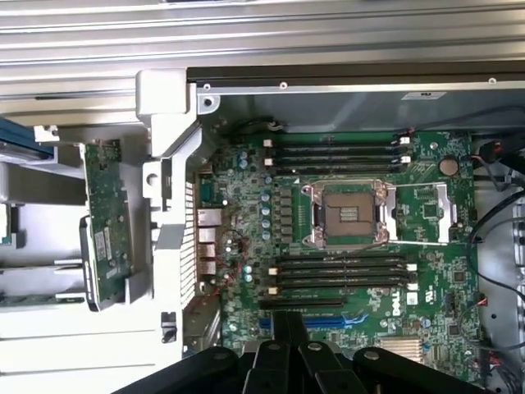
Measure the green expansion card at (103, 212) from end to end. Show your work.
Physical size ≈ 15.5 cm
Endpoints: (97, 144), (111, 303)
Size in pixels = √((111 - 97)² + (303 - 144)²) = 160 px
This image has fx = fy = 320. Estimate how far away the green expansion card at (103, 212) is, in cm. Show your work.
Depth = focal length × physical size / size in pixels = 320 × 15.5 / 160 = 31.0 cm
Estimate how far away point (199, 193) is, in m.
0.35
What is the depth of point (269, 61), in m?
0.38
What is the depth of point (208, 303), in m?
0.33
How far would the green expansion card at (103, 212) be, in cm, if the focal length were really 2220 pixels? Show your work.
Depth = focal length × physical size / size in pixels = 2220 × 15.5 / 160 = 215.1 cm
